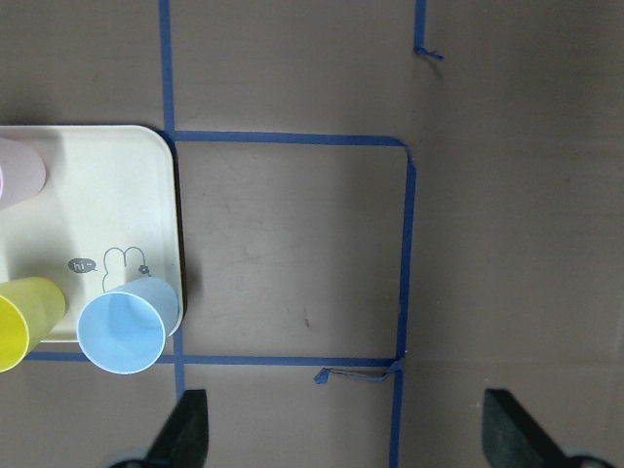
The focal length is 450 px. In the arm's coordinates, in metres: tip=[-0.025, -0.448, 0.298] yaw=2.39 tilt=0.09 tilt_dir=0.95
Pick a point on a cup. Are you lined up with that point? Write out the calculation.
Cup: pixel (124, 327)
Spot straight below the gripper: (323, 234)
Error right in the image ≈ -0.200 m
Error up in the image ≈ -0.085 m
Image right, in the arm's axes = (cos(yaw), sin(yaw)) = (cos(2.39), sin(2.39)) = (-0.731, 0.683)
Image up, in the arm's axes = (-sin(yaw), cos(yaw)) = (-0.683, -0.731)
Move = error right * image right + error up * image up = -0.200 * (-0.731, 0.683) + (-0.085) * (-0.683, -0.731) = (0.204, -0.074) m
New position = tip + move = (-0.025, -0.448) + (0.204, -0.074) = (0.179, -0.522) m
Distance to move = sqrt(0.204^2 + (-0.074)^2) = 0.217 m
Lined up (within 0.02 m)? 0.217 >= 0.02, so no
